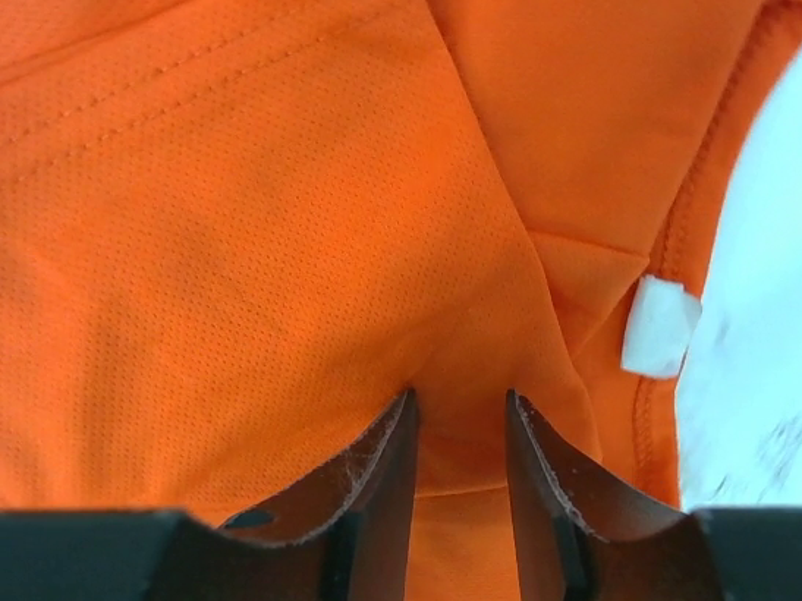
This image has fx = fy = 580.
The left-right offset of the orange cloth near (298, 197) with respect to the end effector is 37 mm to the left.
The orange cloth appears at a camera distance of 135 mm.
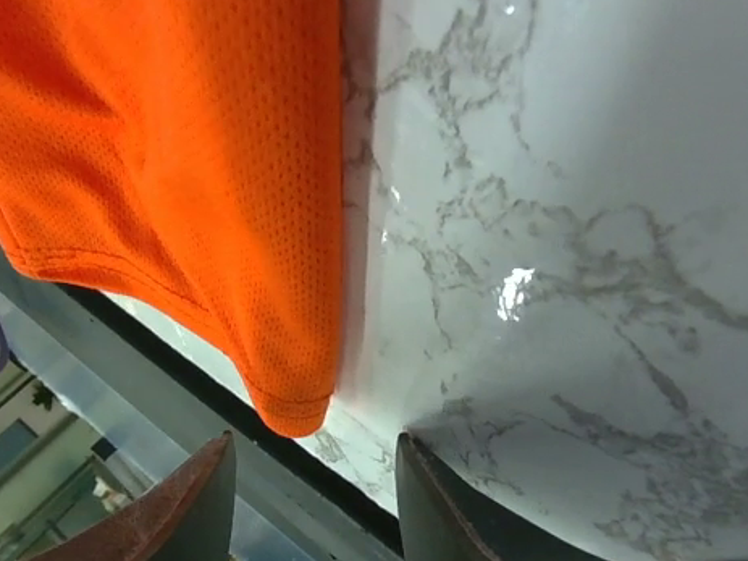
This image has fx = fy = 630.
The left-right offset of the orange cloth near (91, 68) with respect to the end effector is 40 mm to the left.
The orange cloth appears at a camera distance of 113 mm.
